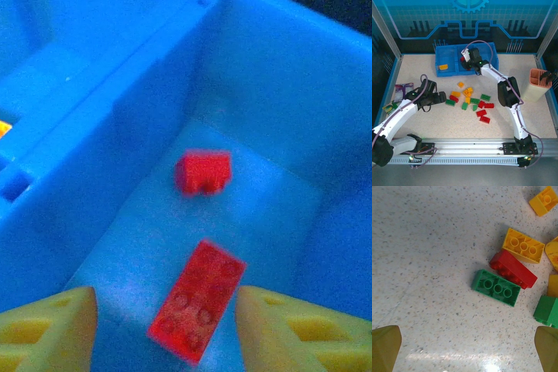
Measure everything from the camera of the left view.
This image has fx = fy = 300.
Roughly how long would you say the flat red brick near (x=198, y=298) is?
65 mm

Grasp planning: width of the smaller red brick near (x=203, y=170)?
42 mm

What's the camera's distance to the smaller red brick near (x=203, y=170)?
211 mm

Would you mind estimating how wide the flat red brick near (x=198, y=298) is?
32 mm

